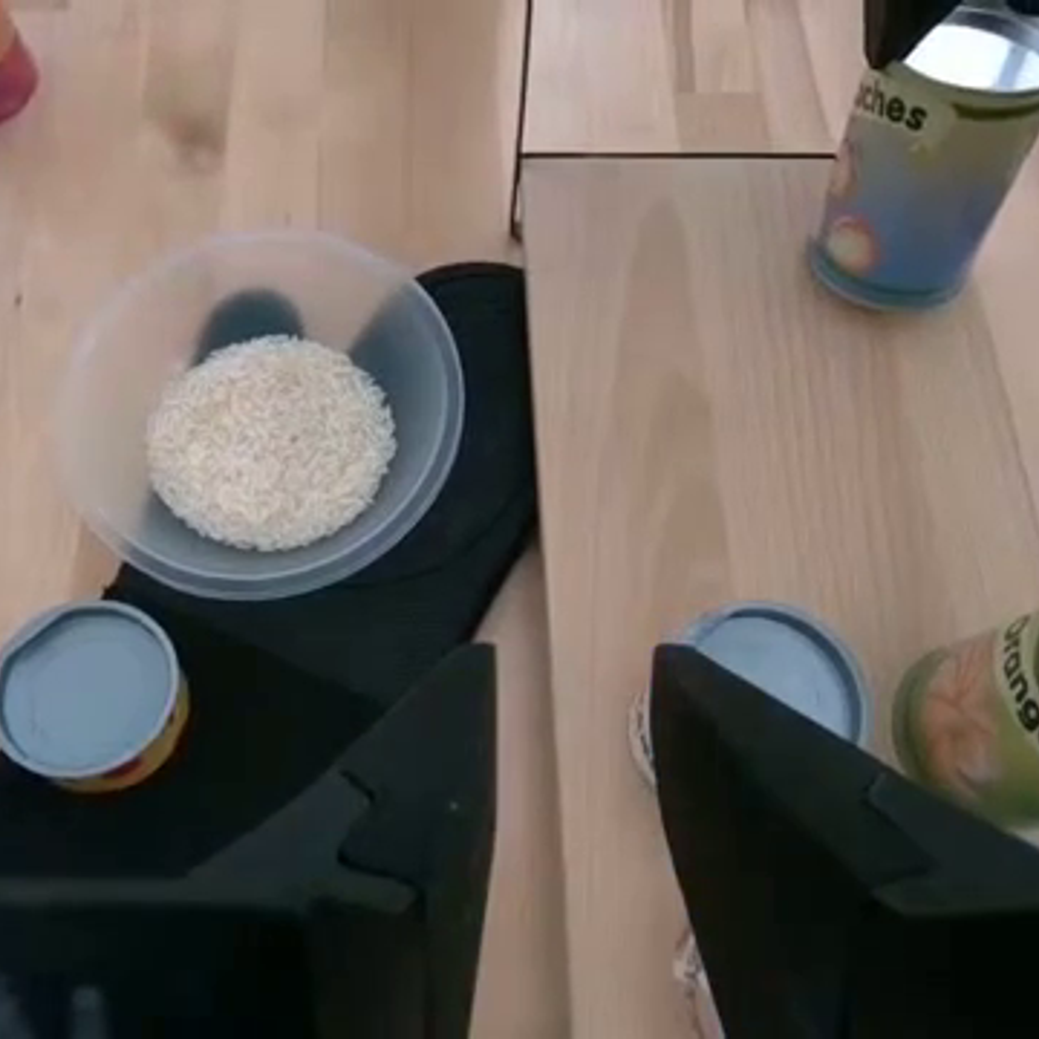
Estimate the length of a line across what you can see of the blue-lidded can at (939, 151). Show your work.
Real span ≈ 6.3 cm
Endpoints: (854, 107), (1008, 187)
Span in the image = √((1008 - 854)² + (187 - 107)²) = 174 px
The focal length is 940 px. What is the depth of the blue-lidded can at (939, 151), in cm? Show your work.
Depth = focal length · real span / span in the image = 940 · 6.3 / 174 = 34.0 cm
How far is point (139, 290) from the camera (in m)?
0.384
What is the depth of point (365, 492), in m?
0.390
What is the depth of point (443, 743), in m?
0.074
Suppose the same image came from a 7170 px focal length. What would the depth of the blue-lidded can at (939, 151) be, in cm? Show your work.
Depth = focal length · real span / span in the image = 7170 · 6.3 / 174 = 259.6 cm
